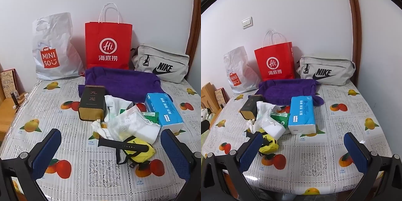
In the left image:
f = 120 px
Estimate the physical length of the dark box located at <92, 103> from the picture. No need to be exact. about 128 millimetres
ok so the dark box located at <92, 103> and the black strap located at <123, 146>, which one is further away from the camera in this shot the dark box
Can you tell whether the dark box located at <92, 103> is broader than 200 millimetres? no
Which sits in front relative to the camera, the yellow pouch located at <149, 155> or the purple towel located at <123, 82>? the yellow pouch
